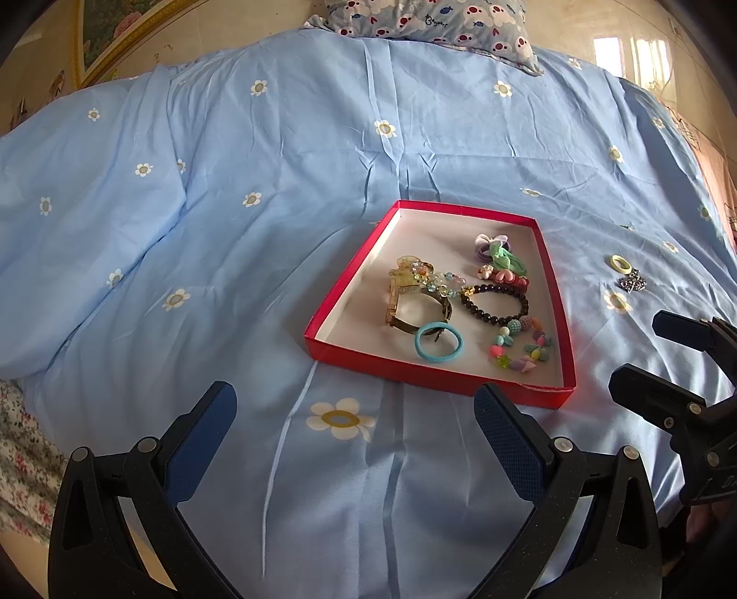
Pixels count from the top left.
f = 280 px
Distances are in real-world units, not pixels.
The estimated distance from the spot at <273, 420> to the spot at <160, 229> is 60.8 cm.
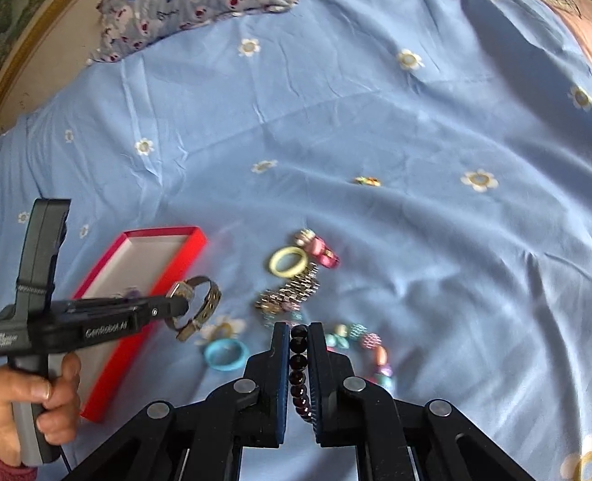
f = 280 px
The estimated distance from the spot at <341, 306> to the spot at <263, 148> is 37.2 cm.
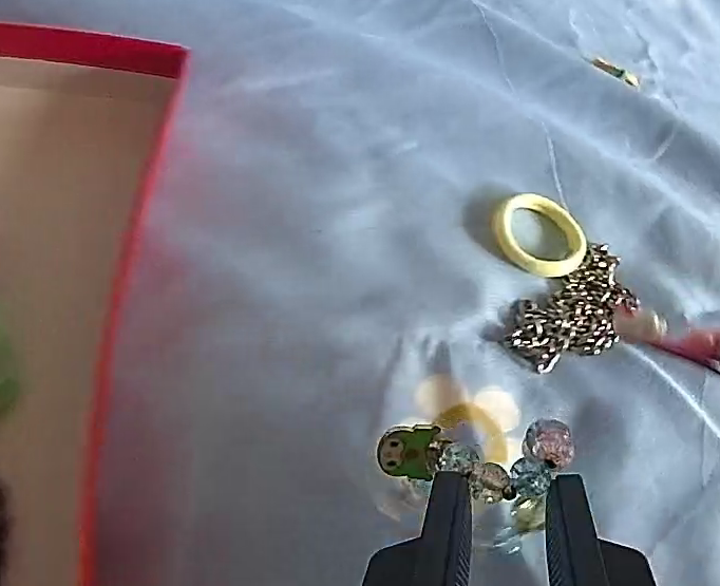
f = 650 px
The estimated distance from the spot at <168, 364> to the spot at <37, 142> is 10.4 cm.
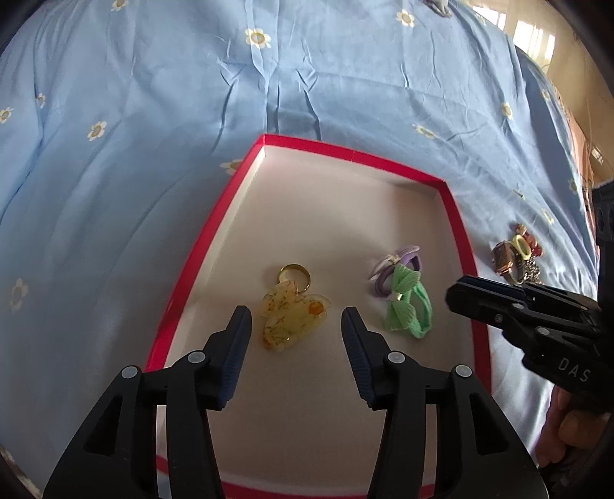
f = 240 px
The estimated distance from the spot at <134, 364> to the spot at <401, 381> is 14.4 cm.
